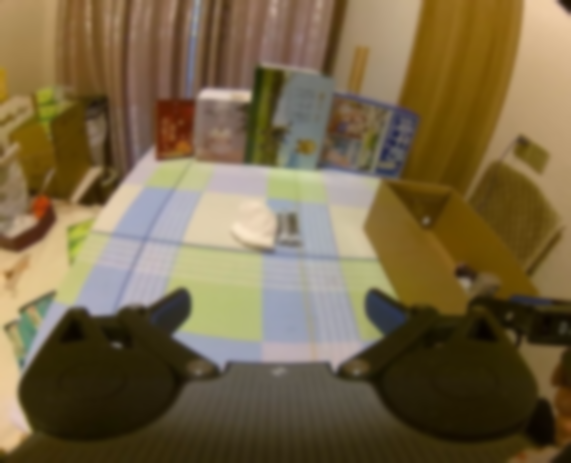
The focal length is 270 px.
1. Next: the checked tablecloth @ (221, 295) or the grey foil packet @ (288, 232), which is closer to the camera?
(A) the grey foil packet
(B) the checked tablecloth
(B) the checked tablecloth
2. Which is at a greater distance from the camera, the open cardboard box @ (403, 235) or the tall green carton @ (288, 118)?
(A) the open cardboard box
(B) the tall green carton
(B) the tall green carton
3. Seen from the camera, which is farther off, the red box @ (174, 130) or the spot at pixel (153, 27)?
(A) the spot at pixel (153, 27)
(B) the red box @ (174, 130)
(A) the spot at pixel (153, 27)
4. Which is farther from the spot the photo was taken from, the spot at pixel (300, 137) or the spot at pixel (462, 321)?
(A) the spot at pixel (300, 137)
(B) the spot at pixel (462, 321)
(A) the spot at pixel (300, 137)
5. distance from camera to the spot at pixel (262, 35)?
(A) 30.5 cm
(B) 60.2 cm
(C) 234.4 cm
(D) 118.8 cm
(D) 118.8 cm
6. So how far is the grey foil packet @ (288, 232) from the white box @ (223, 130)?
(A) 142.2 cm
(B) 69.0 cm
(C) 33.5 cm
(C) 33.5 cm
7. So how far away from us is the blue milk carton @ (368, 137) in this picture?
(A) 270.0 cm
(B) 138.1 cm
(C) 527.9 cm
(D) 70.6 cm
(D) 70.6 cm
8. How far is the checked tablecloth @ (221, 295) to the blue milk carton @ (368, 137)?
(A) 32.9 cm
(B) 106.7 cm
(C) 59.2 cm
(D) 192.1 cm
(C) 59.2 cm
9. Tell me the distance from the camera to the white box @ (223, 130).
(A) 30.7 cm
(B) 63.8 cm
(B) 63.8 cm
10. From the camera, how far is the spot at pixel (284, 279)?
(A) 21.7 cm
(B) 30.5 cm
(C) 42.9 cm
(C) 42.9 cm
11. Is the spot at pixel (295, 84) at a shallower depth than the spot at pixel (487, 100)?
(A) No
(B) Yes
(B) Yes
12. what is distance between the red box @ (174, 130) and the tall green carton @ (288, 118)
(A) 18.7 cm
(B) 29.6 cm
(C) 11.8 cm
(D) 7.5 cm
(B) 29.6 cm
